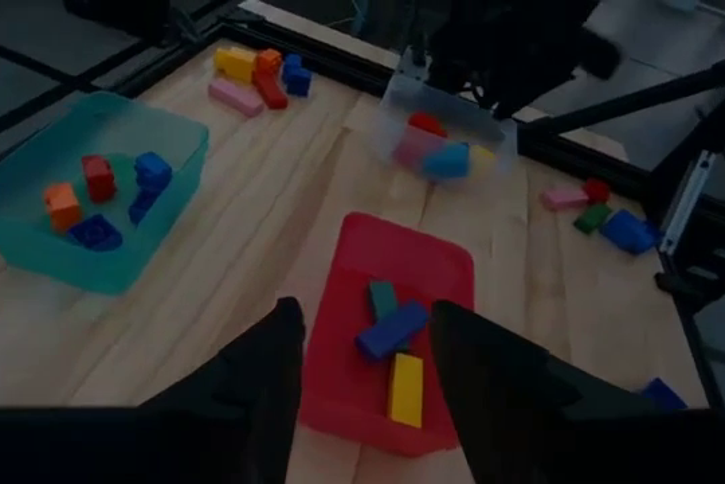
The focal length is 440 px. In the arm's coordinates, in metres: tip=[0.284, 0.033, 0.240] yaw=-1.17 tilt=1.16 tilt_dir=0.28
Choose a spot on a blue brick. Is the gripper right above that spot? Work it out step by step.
Blue brick: pixel (390, 334)
Where the gripper would land: below the picture
Gap right in the picture ≈ 0.095 m
Gap up in the picture ≈ 0.149 m
Picture right, in the arm's axes = (cos(yaw), sin(yaw)) = (cos(-1.17), sin(-1.17)) = (0.390, -0.921)
Picture up, in the arm's axes = (-sin(yaw), cos(yaw)) = (0.921, 0.390)
Move = gap right · picture right + gap up · picture up = 0.095 · (0.390, -0.921) + 0.149 · (0.921, 0.390) = (0.174, -0.029) m
New position = tip + move = (0.284, 0.033) + (0.174, -0.029) = (0.458, 0.004) m
Distance to move = √(0.174² + (-0.029)²) = 0.176 m
Lined up (within 0.02 m)? 0.176 ≥ 0.02, so no
